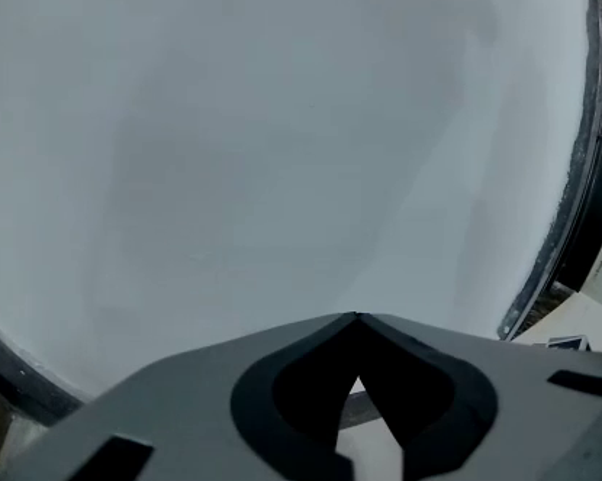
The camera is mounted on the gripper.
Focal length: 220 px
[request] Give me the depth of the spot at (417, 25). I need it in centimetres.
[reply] Approximately 9.8 centimetres.
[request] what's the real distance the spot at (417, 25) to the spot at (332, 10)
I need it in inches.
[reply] The distance is about 2.7 inches.
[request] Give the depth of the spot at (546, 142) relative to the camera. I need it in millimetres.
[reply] It's roughly 166 millimetres from the lens.
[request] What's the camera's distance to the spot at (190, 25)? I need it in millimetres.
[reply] Depth: 91 millimetres.
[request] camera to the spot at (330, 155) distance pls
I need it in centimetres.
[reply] It's about 14.0 centimetres away.
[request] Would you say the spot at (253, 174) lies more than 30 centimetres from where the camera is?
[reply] no
